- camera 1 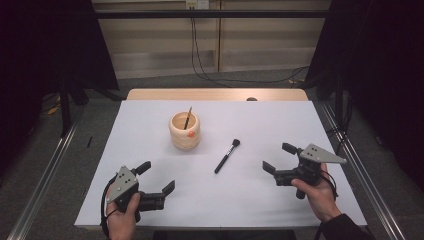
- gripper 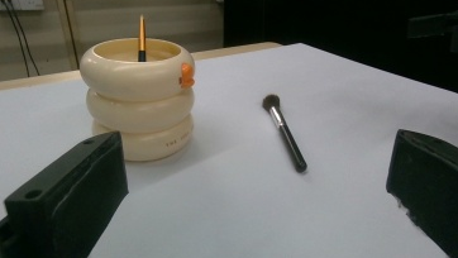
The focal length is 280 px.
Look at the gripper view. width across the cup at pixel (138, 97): 9.7 centimeters
